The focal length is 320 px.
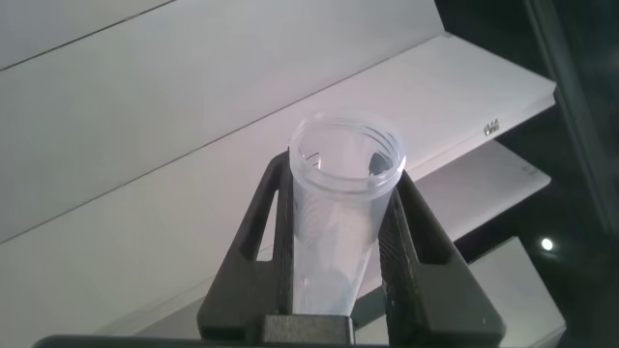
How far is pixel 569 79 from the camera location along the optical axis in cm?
131.9

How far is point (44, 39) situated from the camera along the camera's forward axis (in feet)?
2.570

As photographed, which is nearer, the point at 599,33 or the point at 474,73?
the point at 474,73

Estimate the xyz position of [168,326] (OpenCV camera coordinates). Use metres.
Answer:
(-0.367, 0.396, 0.828)

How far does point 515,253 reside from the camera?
1.210 m

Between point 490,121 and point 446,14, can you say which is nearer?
point 490,121

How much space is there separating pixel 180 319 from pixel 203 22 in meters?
0.807

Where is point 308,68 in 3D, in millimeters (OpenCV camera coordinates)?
(3, -335, 960)

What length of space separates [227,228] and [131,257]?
9.32 inches

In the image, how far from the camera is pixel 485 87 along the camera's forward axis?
83.5 centimetres

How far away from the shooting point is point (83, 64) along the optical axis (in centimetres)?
81.1

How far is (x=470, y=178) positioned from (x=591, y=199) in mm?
996

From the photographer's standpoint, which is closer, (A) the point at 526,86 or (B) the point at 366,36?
(A) the point at 526,86

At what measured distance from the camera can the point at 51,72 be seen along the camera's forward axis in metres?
0.802

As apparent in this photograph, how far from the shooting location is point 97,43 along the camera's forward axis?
2.654ft

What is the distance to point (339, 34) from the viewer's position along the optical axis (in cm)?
96.1

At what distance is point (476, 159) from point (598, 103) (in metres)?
0.838

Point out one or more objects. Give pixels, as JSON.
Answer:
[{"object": "empty clear tube", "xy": [338, 209]}]
